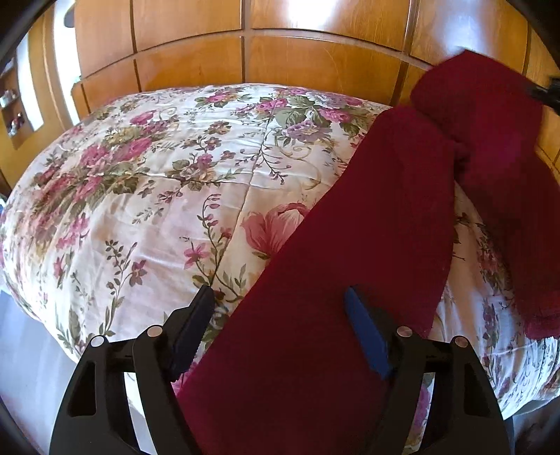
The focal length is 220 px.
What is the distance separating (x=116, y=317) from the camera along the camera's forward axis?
0.104m

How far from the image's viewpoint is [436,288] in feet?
0.379

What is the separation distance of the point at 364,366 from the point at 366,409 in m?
0.025

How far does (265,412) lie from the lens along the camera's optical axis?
77 mm

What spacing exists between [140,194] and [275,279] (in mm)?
157

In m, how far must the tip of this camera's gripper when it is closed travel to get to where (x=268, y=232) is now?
0.043

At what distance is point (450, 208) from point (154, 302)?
244mm

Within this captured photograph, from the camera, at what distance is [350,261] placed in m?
0.127

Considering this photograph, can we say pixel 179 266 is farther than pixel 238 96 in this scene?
No

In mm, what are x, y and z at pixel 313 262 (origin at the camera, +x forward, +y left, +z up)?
(127, -20, -17)

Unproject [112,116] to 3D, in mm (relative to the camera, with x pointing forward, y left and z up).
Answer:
(320, 374, 266)

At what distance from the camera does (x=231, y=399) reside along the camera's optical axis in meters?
0.080

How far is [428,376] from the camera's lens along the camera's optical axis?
88 mm

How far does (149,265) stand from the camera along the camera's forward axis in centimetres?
12.9

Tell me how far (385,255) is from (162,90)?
24.38 inches

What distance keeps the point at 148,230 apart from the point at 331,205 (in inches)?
5.64

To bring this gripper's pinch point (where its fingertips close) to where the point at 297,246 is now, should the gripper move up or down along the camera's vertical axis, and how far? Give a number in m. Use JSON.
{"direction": "up", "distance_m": 0.027}

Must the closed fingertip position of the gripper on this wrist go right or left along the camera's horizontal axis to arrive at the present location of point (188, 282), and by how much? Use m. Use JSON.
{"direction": "left", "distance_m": 0.056}

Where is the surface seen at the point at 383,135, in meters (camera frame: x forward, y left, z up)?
(0.235, -0.134, 0.128)

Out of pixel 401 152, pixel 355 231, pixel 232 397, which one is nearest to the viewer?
pixel 232 397

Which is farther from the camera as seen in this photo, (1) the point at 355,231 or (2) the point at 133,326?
(1) the point at 355,231

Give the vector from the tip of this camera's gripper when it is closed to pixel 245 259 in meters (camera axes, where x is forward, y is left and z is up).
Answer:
(0.006, 0.022, 0.019)

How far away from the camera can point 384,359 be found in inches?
2.39

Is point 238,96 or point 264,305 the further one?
point 238,96

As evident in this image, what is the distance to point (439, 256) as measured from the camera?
0.128m

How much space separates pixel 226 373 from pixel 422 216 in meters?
0.174

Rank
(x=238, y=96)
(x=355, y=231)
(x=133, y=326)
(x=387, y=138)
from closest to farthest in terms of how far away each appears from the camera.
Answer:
1. (x=133, y=326)
2. (x=355, y=231)
3. (x=387, y=138)
4. (x=238, y=96)
